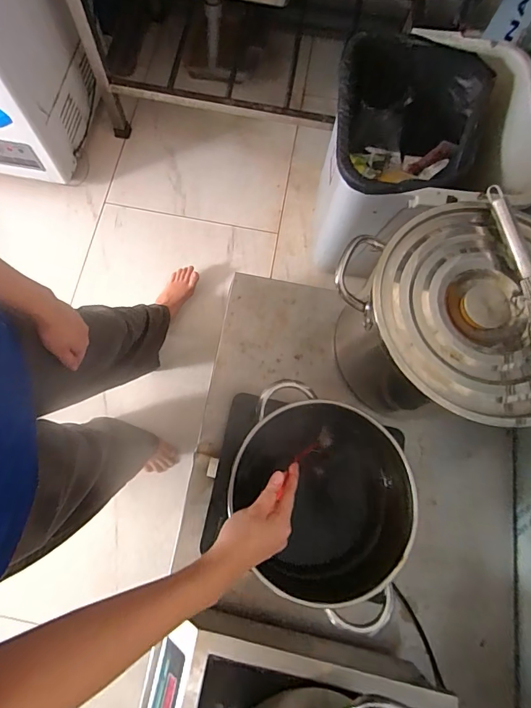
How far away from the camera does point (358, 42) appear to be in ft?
2.853

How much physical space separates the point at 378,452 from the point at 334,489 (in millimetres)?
96

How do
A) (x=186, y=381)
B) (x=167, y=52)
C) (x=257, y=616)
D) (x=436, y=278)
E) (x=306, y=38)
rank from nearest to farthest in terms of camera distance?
(x=436, y=278) < (x=257, y=616) < (x=186, y=381) < (x=167, y=52) < (x=306, y=38)

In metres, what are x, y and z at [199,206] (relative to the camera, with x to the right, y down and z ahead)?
(-0.221, -0.492, 1.296)

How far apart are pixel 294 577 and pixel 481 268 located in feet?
1.772

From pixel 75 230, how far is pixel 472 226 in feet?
3.662

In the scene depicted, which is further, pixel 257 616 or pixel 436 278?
pixel 257 616

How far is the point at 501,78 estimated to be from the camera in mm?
898

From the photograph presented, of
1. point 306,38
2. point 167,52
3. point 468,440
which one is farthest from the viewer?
point 306,38

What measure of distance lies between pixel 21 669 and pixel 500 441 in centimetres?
82.7

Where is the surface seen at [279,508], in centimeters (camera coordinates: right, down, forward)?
(1.4, 17.4, 49.6)

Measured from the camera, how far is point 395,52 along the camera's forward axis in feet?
2.912

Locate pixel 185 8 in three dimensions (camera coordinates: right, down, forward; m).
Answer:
(-0.250, -1.078, 1.151)

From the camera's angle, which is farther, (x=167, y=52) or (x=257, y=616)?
(x=167, y=52)

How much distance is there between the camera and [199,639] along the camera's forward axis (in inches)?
25.06

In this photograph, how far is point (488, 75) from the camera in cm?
89.8

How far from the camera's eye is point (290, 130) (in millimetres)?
1290

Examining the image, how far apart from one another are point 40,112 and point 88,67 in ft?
0.895

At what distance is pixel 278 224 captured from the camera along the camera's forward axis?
129.4cm

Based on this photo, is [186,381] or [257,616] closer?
[257,616]

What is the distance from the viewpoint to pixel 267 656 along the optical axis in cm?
64.0

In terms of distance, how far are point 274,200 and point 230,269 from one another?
0.271 m

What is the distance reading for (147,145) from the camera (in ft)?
4.300
